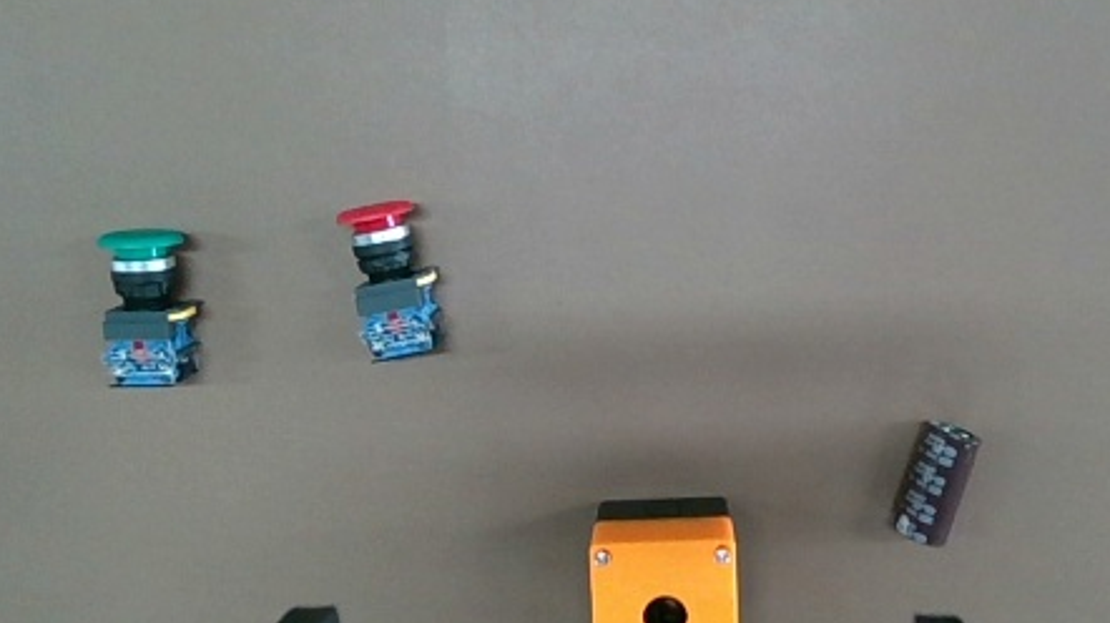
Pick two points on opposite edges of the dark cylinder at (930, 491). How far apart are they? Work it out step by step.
Physical size ≈ 6.6 cm
Edges: (913, 542), (953, 426)
Apparent size = √((953 - 913)² + (542 - 426)²) = 123 px
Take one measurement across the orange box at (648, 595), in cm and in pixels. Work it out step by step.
Physical size ≈ 7.2 cm
Edges: (591, 597), (737, 593)
Apparent size = √((737 - 591)² + (597 - 593)²) = 146 px
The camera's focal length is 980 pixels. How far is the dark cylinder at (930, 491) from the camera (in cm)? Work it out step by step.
Distance = focal length · physical size / apparent size = 980 · 6.6 / 123 = 52.6 cm
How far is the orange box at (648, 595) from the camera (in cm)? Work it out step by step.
Distance = focal length · physical size / apparent size = 980 · 7.2 / 146 = 48.3 cm
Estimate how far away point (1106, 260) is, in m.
0.527
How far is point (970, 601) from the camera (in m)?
0.553
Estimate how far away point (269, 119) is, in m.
0.501
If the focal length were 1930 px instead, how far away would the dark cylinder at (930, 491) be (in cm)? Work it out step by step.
Distance = focal length · physical size / apparent size = 1930 · 6.6 / 123 = 103.6 cm
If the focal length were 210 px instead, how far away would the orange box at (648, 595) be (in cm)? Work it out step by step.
Distance = focal length · physical size / apparent size = 210 · 7.2 / 146 = 10.4 cm
